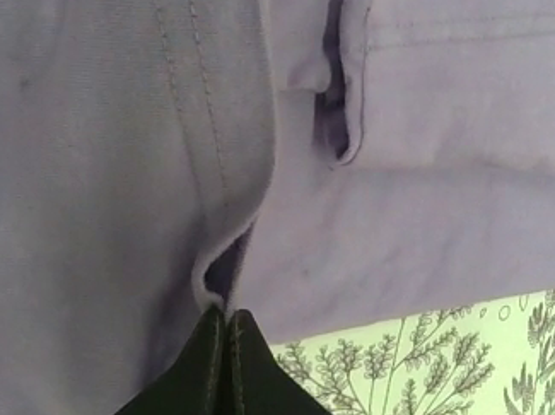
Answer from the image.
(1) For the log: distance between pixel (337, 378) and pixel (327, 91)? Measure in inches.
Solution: ~4.3 in
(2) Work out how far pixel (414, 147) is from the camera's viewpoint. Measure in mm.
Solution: ~222 mm
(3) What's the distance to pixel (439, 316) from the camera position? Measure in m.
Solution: ~0.271 m
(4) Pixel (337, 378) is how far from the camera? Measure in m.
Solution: ~0.256 m
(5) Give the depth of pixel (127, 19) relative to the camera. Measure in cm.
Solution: ~16.2 cm
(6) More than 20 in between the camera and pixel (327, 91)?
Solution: no
